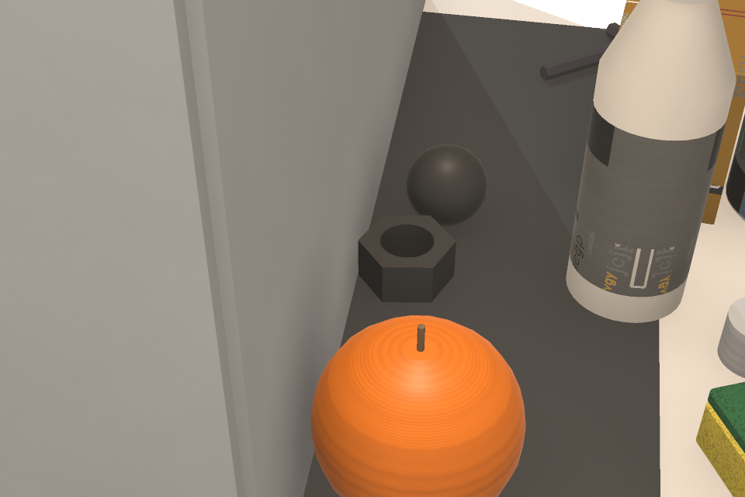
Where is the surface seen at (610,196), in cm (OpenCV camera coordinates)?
(9.7, -2.1, 41.2)

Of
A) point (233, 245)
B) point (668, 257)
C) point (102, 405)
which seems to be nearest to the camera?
point (233, 245)

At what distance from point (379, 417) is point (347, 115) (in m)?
0.129

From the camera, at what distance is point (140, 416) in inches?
10.41

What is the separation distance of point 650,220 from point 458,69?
0.808 ft

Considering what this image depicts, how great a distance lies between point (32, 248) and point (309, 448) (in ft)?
0.553

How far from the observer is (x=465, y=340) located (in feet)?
1.116

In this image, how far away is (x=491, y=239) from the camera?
49.2 cm

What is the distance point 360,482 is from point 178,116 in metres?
0.163

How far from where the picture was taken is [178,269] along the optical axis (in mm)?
231

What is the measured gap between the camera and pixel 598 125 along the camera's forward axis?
40.4 centimetres

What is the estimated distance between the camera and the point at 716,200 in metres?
0.492

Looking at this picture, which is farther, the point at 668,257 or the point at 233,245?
the point at 668,257

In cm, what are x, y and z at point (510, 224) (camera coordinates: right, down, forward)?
(6.8, -1.2, 50.1)

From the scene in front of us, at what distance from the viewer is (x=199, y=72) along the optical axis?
0.674 ft

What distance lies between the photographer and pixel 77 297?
0.241 metres

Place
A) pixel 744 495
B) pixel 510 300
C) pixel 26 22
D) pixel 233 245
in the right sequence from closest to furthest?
1. pixel 26 22
2. pixel 233 245
3. pixel 744 495
4. pixel 510 300

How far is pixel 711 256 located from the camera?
1.587 feet

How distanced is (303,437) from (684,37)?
20.0 centimetres

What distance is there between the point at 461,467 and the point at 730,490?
117 mm

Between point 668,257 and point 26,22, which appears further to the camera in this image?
point 668,257

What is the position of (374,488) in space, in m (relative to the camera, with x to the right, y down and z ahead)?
(0.001, 0.077, 0.324)

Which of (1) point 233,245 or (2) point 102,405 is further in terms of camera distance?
(2) point 102,405
